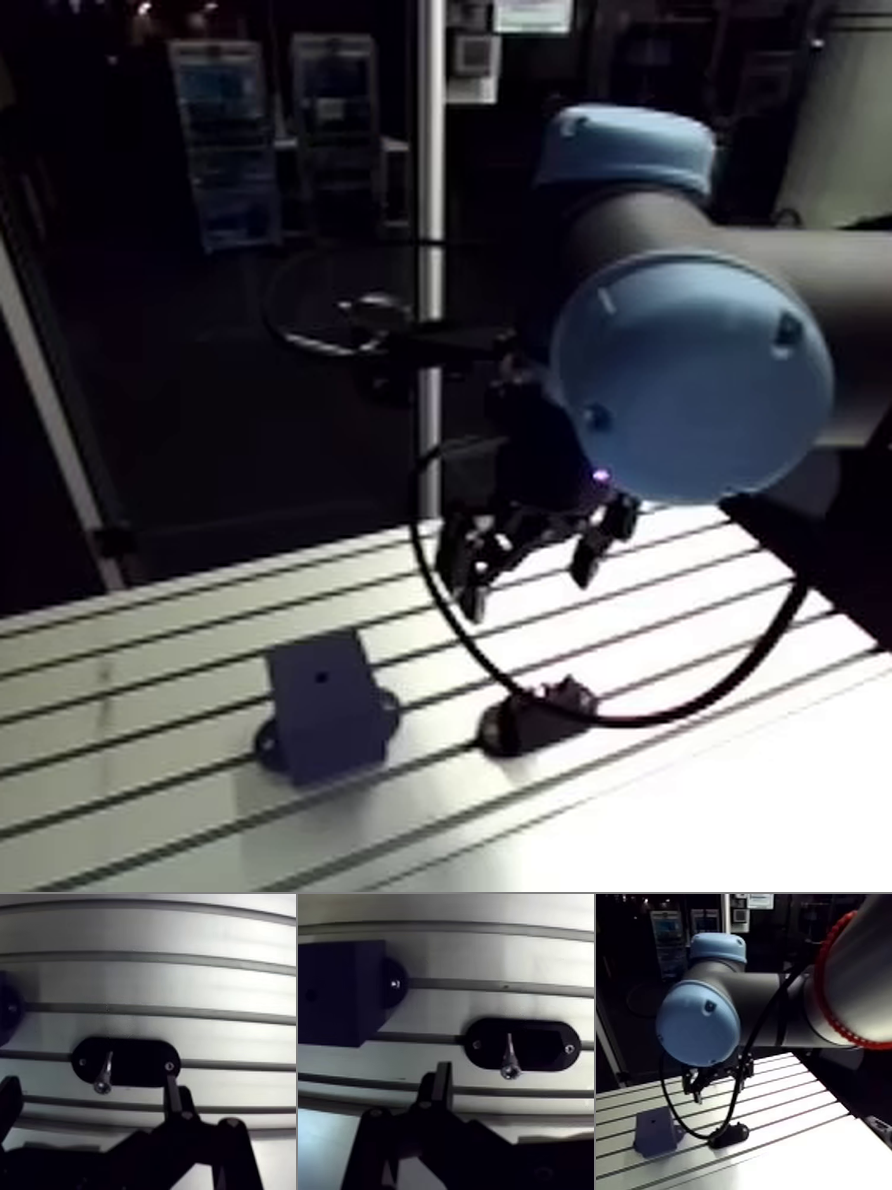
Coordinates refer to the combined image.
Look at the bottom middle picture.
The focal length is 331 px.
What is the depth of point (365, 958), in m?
0.224
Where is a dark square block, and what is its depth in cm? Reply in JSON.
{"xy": [326, 992], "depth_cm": 21.3}
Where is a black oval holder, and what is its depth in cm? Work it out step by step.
Location: (521, 1043)
Opposite edges: (461, 1041), (581, 1047)
Size in the image = sqrt((581 - 461)^2 + (1047 - 1041)^2) = 120 px
Physical size ≈ 10.6 cm
Distance = focal length * physical size / size in the image = 331 * 10.6 / 120 = 29.2 cm
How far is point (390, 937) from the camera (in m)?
0.270
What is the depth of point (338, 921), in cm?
26.5
